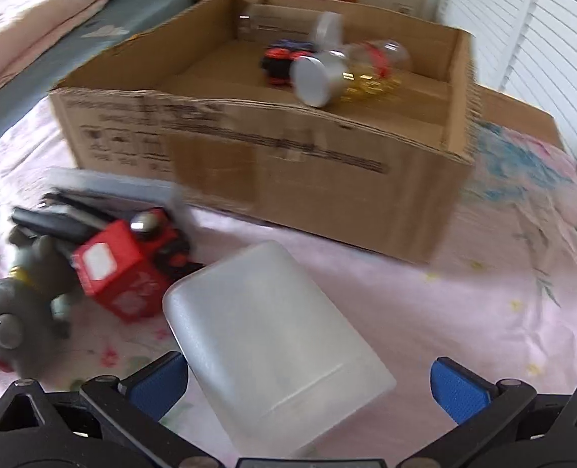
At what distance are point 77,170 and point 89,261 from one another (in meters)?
0.066

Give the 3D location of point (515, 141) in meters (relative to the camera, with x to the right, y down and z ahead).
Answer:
(0.206, -0.091, 0.295)

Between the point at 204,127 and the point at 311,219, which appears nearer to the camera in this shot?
the point at 204,127

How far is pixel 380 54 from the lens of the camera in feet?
0.873

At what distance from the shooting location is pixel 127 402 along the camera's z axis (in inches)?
2.89

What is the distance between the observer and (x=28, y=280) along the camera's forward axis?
155 mm

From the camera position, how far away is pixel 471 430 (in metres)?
0.061

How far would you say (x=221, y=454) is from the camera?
0.139m

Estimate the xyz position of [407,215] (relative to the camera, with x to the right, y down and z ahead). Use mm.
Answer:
(56, -10, 172)

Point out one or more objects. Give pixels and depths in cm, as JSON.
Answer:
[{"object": "pink flowered cloth", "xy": [501, 288], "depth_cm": 19.3}, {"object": "frosted white plastic bottle", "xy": [274, 349], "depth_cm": 11.3}]

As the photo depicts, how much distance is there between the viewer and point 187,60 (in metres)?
0.325

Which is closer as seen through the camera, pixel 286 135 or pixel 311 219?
pixel 286 135

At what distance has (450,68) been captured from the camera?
0.326 metres

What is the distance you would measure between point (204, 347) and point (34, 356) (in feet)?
0.333

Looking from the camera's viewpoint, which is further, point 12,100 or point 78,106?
point 12,100

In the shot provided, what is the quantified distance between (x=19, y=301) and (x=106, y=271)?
0.055 metres

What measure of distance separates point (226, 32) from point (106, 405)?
394 millimetres

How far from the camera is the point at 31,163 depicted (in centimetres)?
27.0
